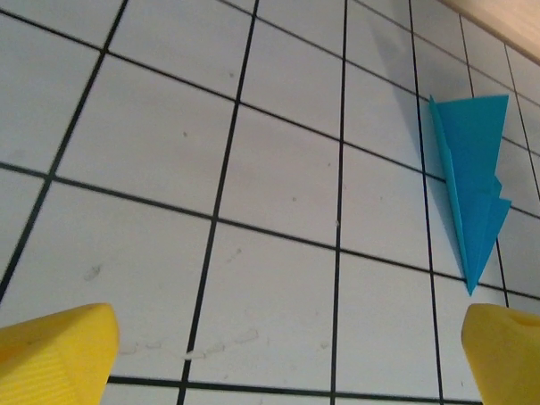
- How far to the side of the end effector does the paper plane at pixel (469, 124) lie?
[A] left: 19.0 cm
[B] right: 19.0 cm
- B
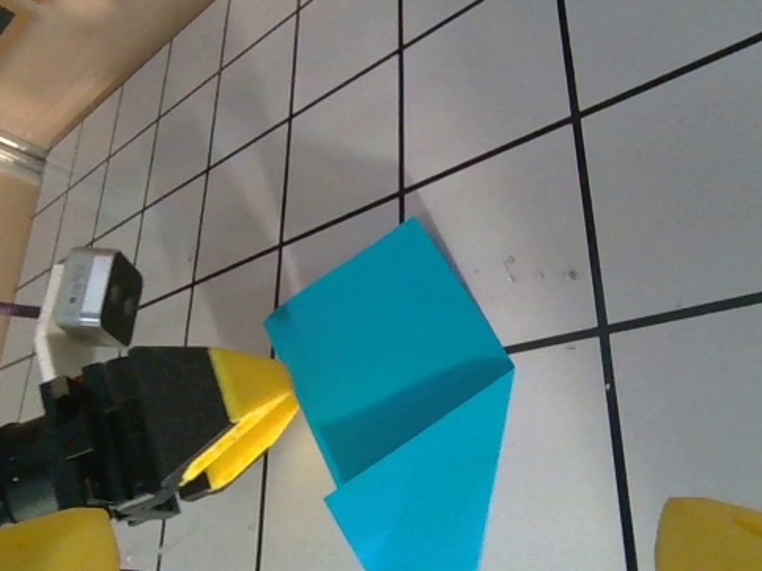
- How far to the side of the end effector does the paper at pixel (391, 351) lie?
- Right: 0.8 cm
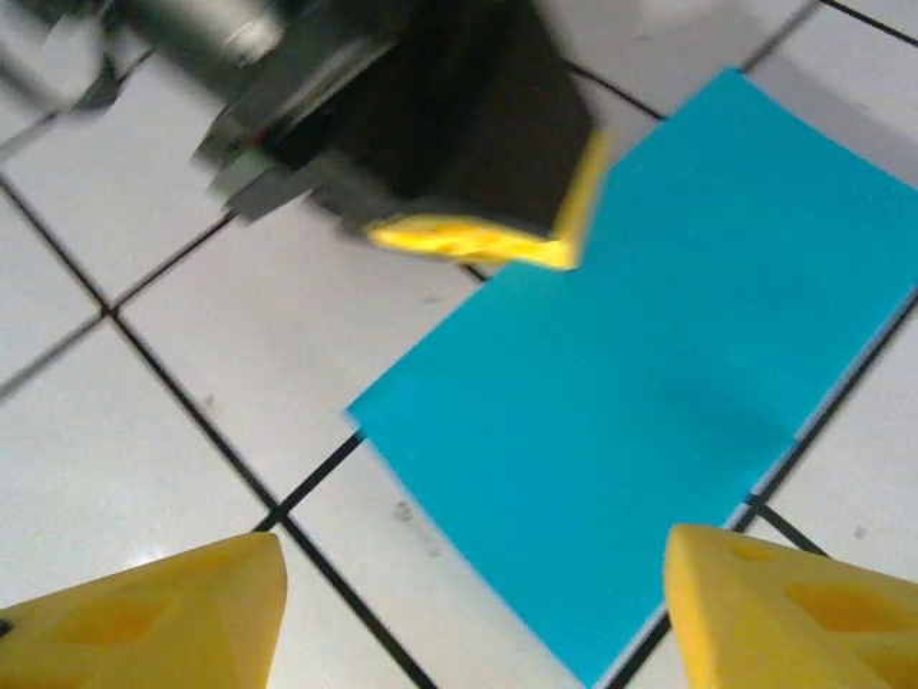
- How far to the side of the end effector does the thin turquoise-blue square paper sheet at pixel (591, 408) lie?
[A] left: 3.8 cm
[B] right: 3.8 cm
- B
